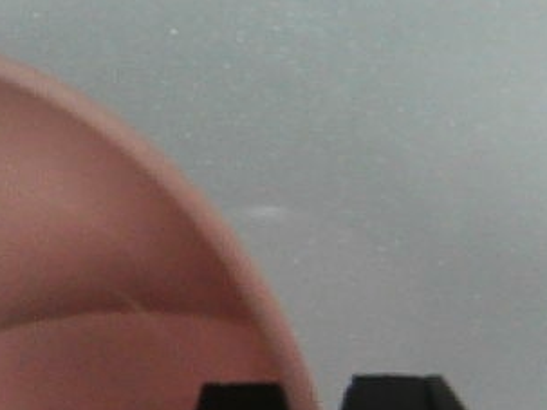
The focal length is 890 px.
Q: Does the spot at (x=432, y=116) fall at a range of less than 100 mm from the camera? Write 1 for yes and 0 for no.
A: 0
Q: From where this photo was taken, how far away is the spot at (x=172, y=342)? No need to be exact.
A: 164 mm
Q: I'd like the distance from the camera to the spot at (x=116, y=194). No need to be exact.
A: 158 mm
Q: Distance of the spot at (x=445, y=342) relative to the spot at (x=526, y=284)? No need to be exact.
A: 23 mm
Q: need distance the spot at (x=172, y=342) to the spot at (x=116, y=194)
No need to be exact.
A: 29 mm
